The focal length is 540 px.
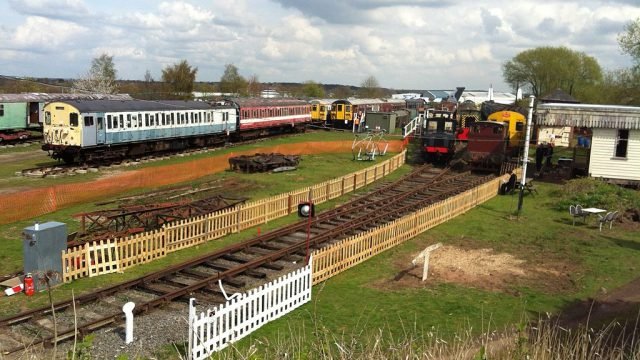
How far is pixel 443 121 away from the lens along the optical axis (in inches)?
1362

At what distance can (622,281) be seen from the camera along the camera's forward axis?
14125 millimetres

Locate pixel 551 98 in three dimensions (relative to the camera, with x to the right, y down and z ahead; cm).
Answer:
(2362, -832, 5559)

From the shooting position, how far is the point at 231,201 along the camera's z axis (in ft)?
70.6

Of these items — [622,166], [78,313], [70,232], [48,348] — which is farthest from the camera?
[622,166]

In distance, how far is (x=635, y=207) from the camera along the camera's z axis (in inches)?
858

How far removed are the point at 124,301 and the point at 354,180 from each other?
15.7m

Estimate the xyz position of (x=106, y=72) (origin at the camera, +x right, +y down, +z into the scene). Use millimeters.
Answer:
(-29683, -14946, 75750)

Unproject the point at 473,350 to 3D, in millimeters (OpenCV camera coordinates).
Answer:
(1554, 1726, 5516)

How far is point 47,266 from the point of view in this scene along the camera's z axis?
12.3m

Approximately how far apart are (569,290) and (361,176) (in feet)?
47.0

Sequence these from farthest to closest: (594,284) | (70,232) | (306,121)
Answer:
(306,121)
(70,232)
(594,284)

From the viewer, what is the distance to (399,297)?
496 inches

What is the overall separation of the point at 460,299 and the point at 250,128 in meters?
34.3

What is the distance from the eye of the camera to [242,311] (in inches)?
412

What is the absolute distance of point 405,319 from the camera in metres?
11.2

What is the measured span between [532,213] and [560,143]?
18438 mm

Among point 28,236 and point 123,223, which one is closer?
point 28,236

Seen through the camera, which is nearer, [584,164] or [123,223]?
[123,223]

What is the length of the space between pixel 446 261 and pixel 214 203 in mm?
8445

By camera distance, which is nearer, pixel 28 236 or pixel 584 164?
pixel 28 236

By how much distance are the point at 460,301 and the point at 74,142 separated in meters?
23.3

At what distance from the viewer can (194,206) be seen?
18406 mm
